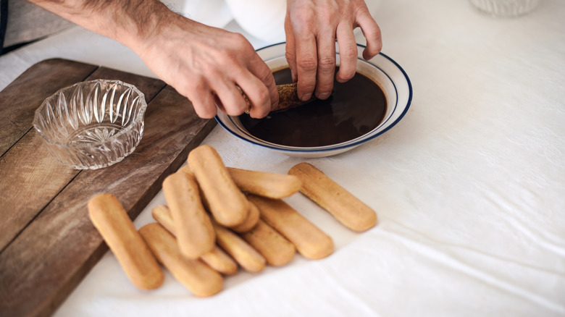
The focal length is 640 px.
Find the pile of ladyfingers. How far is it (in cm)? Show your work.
Location: (225, 223)
Edge pixels: (106, 241), (364, 204)
Apparent span = √((364 − 106)² + (241 − 204)²) = 261 px
Actual span ≈ 25.4 cm
Distance from the camera = focal length × actual span ÷ apparent span = 640 × 25.4 ÷ 261 = 62.3 cm
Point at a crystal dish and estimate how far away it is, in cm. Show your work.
Location: (91, 123)
Edge pixels: (38, 133), (145, 110)
Apparent span = √((145 − 38)² + (133 − 110)²) = 109 px
Actual span ≈ 13.2 cm
Distance from the camera = focal length × actual span ÷ apparent span = 640 × 13.2 ÷ 109 = 77.5 cm
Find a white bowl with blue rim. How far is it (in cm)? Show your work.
Location: (369, 70)
Edge pixels: (223, 127), (411, 86)
Apparent span = √((411 − 223)² + (127 − 86)²) = 192 px
Actual span ≈ 21.9 cm
Distance from the camera = focal length × actual span ÷ apparent span = 640 × 21.9 ÷ 192 = 73.0 cm
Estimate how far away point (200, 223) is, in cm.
59.8
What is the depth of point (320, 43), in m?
0.73
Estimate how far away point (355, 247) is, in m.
0.62
